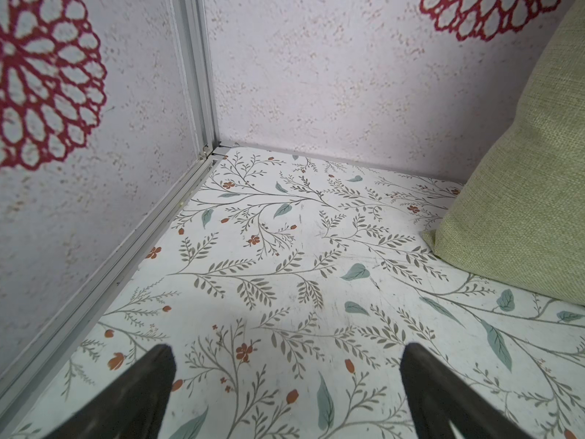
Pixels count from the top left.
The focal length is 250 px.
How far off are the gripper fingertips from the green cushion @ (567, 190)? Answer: 8.8 inches
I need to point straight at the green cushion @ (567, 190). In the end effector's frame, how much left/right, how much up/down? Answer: 7.8 inches right and 1.0 inches up
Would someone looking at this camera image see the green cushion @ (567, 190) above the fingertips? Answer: yes
